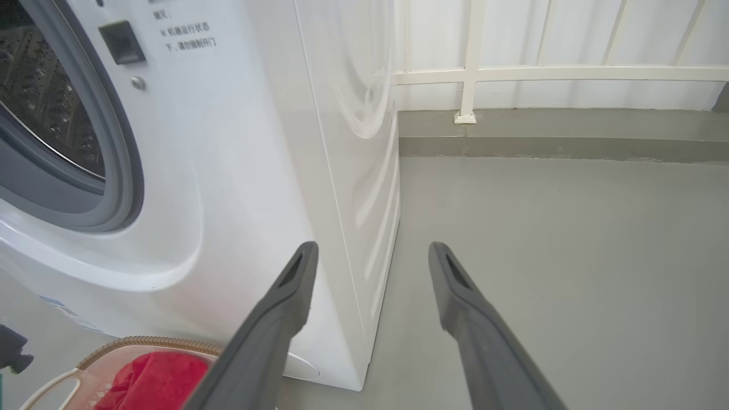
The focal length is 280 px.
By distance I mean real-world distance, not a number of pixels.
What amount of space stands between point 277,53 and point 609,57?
1.035m

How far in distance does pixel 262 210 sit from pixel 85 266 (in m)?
0.340

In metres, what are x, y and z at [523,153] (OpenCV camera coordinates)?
(0.507, -0.156, 0.853)

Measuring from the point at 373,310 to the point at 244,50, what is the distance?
37.1cm

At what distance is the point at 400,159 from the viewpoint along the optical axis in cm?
89.1

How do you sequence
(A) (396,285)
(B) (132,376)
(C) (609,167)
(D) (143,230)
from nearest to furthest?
(D) (143,230), (B) (132,376), (A) (396,285), (C) (609,167)

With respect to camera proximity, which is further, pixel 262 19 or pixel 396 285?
pixel 396 285

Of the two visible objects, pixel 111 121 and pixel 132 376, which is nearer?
pixel 111 121

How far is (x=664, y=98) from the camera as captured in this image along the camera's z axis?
0.845 metres

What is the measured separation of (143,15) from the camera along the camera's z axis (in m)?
0.118

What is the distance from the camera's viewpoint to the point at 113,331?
1.500 feet

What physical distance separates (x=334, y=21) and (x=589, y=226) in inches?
27.24

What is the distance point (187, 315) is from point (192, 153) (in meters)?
0.240

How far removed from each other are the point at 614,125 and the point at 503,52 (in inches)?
16.65

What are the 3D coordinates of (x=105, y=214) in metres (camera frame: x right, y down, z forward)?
(-0.241, 0.010, 0.258)

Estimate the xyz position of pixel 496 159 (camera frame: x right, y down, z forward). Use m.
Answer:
(0.419, -0.137, 0.851)

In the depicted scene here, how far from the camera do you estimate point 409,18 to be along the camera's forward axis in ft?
2.726

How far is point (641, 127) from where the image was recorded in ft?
2.718

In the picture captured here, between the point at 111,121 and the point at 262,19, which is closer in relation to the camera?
the point at 262,19

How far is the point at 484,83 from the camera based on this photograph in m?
0.927

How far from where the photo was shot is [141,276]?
0.323m

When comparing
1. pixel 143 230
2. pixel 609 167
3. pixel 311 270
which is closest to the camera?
pixel 311 270

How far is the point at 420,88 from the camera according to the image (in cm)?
92.0
